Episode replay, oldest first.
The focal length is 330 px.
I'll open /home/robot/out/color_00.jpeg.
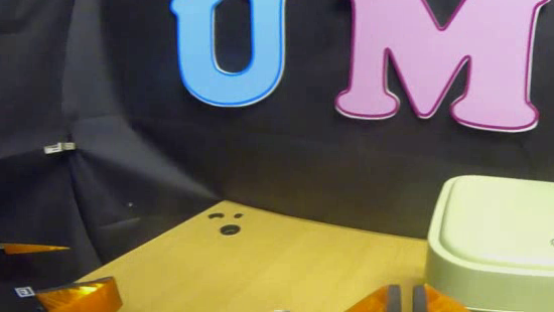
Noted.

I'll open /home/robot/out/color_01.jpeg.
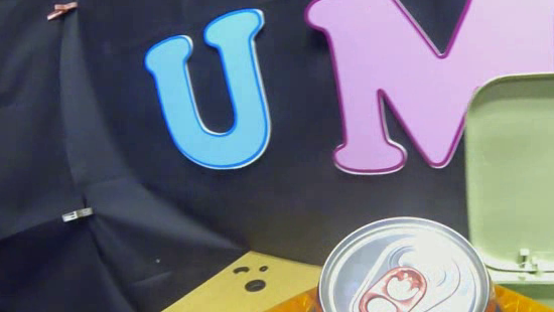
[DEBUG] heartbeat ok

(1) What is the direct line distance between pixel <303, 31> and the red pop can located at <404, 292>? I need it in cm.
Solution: 43.8
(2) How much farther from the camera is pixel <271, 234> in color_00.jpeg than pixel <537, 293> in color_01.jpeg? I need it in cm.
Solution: 60.3
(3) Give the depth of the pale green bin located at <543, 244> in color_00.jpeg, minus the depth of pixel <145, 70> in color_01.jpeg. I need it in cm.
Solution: -52.3
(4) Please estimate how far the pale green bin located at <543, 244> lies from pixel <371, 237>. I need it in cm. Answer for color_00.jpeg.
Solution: 58.0
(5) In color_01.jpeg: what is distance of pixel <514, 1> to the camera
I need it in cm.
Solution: 25.6
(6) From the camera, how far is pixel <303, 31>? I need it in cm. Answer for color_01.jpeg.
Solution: 44.5
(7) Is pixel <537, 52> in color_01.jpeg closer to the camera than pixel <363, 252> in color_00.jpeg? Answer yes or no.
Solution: Yes
